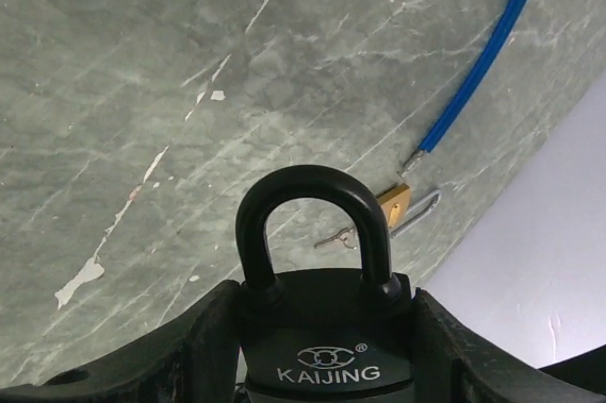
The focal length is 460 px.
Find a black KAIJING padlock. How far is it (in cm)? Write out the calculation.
Pixel: (324, 328)
Opposite edges: (238, 299), (410, 294)
Apparent span = √((410 - 238)² + (299 - 294)²) = 172 px
Actual span ≈ 4.9 cm
Distance = focal length × actual span / apparent span = 460 × 4.9 / 172 = 13.1 cm
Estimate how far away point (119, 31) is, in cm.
19.1
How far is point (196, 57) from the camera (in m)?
0.223
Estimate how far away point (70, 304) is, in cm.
26.7
